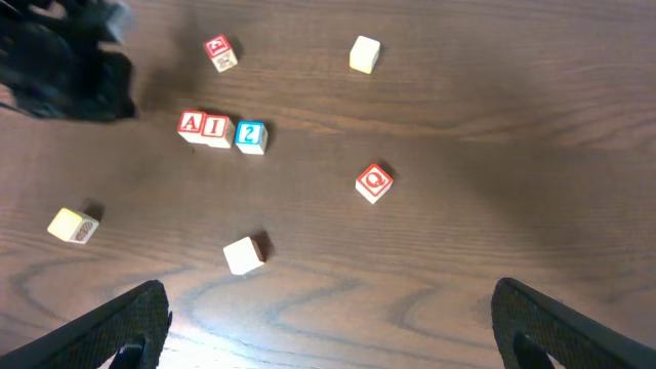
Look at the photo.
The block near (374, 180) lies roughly 28.6 cm from the fingertips.
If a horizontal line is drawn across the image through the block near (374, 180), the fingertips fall below it.
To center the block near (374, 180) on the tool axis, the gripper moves 5.4 cm right and 8.1 cm down.
